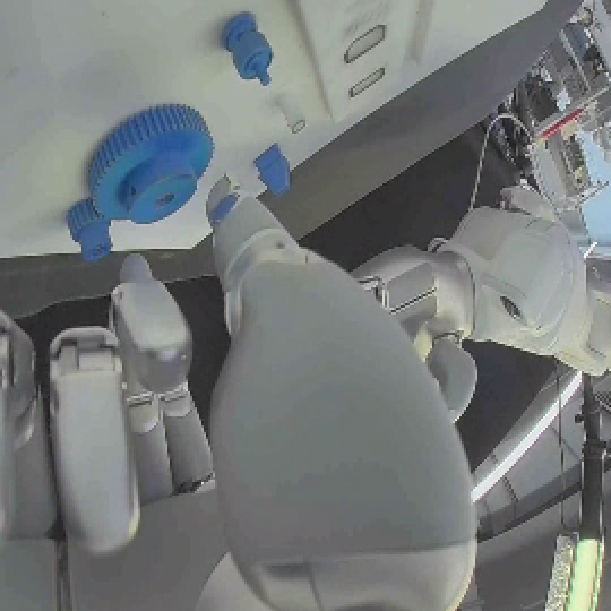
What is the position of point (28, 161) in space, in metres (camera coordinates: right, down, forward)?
(-0.096, -0.044, 0.074)

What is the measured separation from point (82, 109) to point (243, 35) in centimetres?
6.0

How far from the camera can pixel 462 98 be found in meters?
0.334

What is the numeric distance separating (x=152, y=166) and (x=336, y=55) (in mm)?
94

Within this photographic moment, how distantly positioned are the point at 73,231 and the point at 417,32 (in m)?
0.204

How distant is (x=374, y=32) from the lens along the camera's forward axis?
0.126m

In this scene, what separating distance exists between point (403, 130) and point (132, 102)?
1.025 feet

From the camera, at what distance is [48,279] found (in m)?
0.160

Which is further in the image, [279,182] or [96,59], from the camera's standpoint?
[279,182]

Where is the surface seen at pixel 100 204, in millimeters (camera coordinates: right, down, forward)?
(-86, -36, 108)

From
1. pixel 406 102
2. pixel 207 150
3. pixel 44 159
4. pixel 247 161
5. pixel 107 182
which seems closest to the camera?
pixel 44 159

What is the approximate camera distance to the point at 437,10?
13.1 centimetres

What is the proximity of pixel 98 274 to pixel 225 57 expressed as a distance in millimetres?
183

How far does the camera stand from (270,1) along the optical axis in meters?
0.089

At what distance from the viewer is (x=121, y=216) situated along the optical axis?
121mm

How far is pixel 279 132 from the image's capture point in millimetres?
183

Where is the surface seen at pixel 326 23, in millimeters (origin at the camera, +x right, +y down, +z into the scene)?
(14, -90, 105)

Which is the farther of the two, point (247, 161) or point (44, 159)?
point (247, 161)

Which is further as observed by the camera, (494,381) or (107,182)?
(494,381)

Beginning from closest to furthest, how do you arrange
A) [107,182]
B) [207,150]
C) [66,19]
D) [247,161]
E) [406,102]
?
1. [66,19]
2. [107,182]
3. [207,150]
4. [247,161]
5. [406,102]

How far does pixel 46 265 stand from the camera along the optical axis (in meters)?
0.145

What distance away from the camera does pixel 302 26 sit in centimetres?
10.4

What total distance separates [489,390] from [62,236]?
1.535 meters
